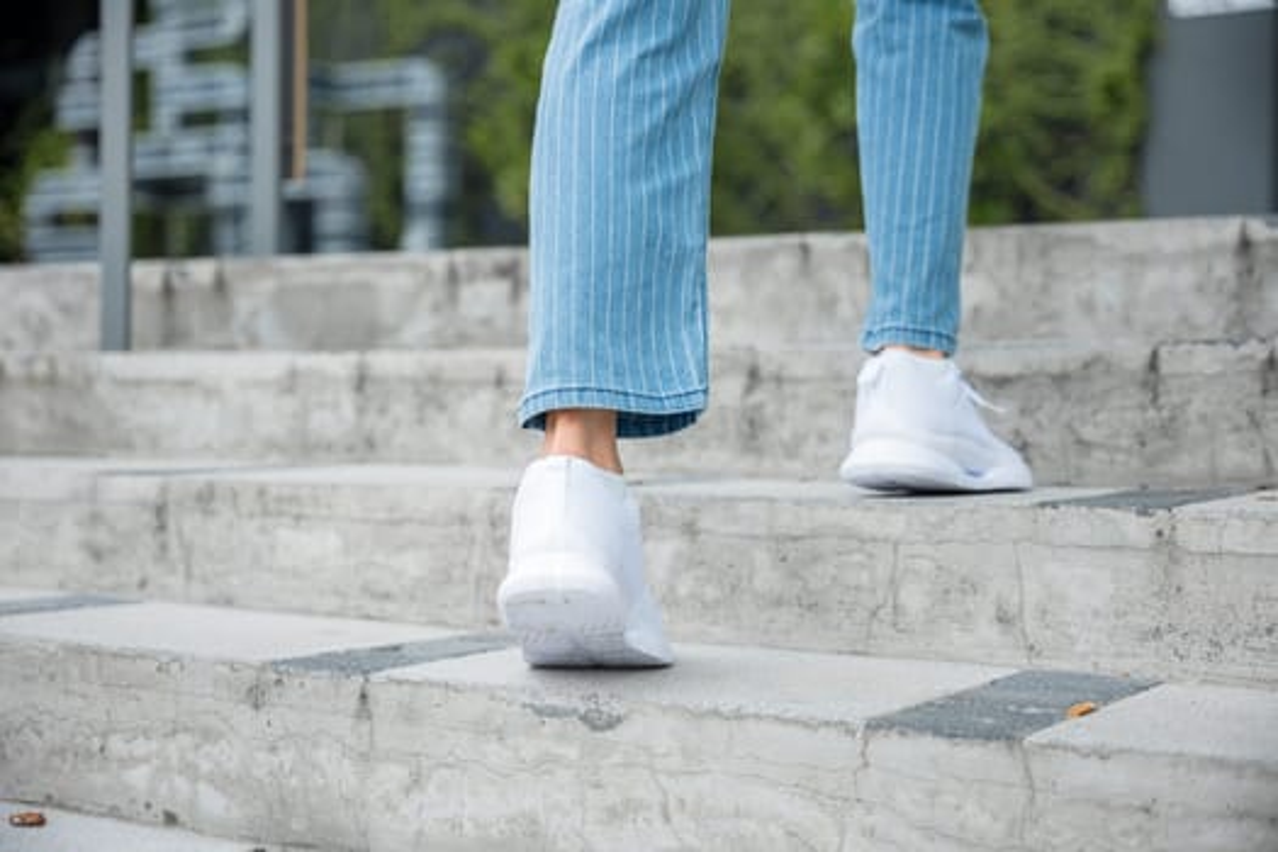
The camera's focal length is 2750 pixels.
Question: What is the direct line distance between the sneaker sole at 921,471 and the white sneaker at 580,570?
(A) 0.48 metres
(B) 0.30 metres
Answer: A

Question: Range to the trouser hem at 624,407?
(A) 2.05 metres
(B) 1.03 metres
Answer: A

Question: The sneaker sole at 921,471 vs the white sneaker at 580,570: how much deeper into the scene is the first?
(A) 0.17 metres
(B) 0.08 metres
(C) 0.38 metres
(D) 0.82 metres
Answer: C

